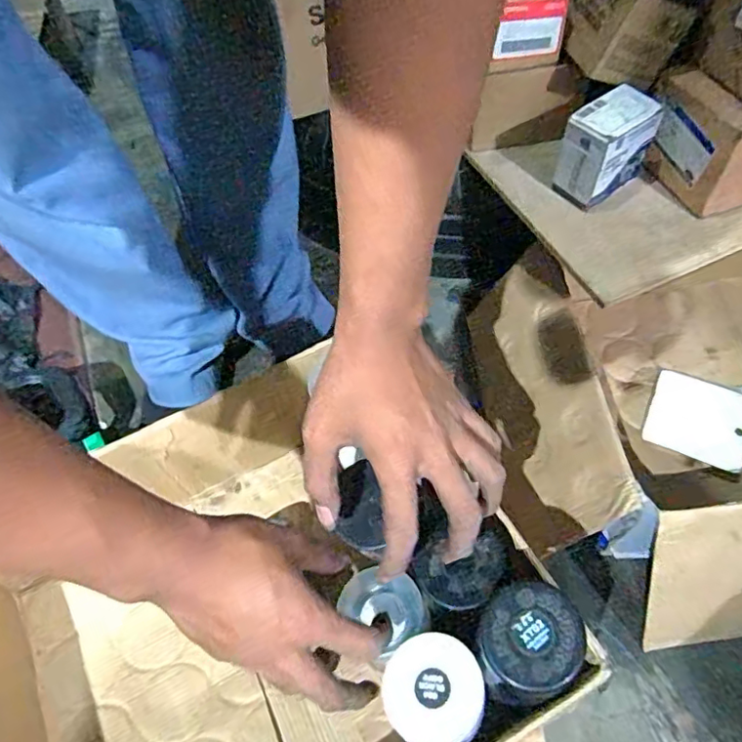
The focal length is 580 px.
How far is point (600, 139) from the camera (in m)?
0.535
